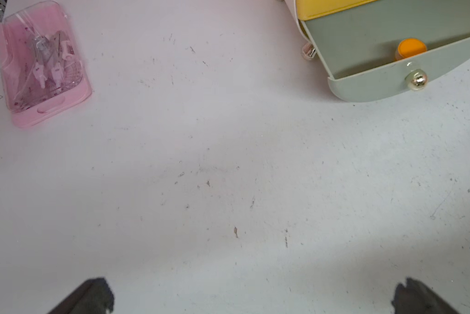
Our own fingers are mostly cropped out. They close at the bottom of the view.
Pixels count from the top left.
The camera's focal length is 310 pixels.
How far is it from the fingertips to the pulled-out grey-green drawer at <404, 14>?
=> 38.9 centimetres
